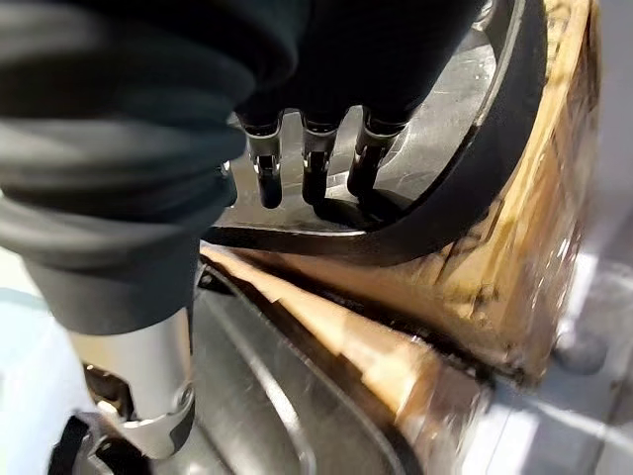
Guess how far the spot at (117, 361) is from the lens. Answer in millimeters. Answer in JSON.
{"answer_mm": 69}
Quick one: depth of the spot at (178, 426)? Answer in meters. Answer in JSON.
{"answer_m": 0.089}
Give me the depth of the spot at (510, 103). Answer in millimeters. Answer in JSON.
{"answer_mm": 92}
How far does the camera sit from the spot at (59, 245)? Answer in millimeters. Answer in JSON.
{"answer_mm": 49}
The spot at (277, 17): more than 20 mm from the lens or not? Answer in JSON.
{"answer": true}
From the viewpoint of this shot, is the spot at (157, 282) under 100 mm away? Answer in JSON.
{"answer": true}
